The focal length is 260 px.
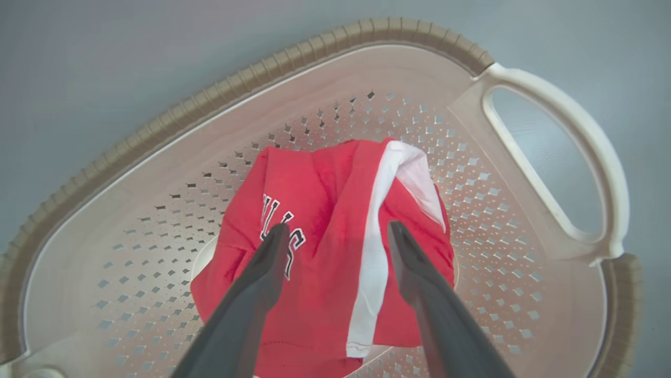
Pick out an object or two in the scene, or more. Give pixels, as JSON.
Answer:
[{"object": "red clothes", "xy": [325, 179]}, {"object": "basket", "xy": [219, 94]}]

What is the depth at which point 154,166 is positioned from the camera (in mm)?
108

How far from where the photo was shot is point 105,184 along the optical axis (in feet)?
0.32

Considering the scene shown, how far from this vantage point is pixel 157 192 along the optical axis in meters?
0.12
